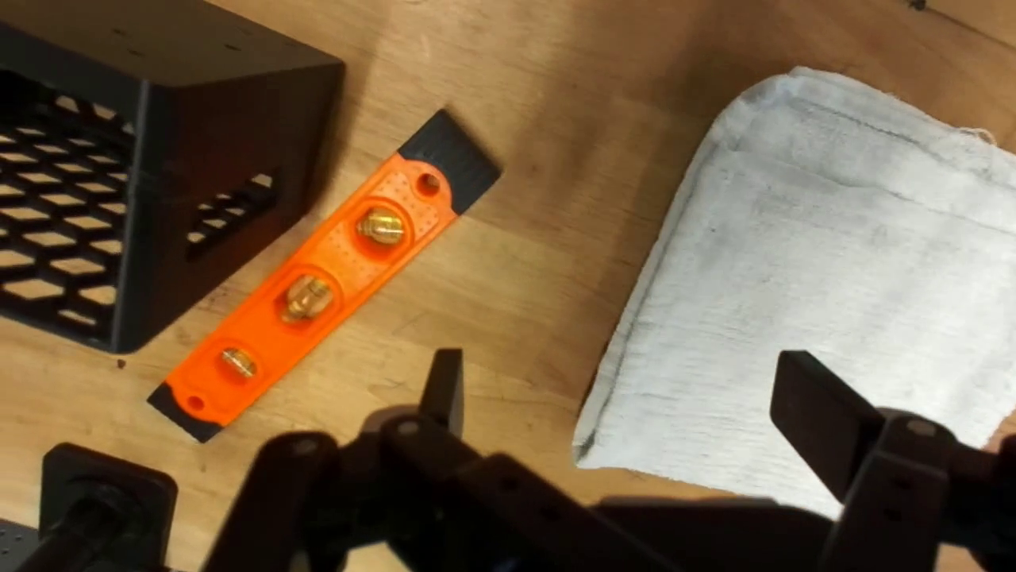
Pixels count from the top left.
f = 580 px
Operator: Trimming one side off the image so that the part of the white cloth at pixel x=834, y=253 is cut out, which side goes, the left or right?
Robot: Right.
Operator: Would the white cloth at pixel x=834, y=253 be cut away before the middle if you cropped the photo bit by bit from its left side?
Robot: No.
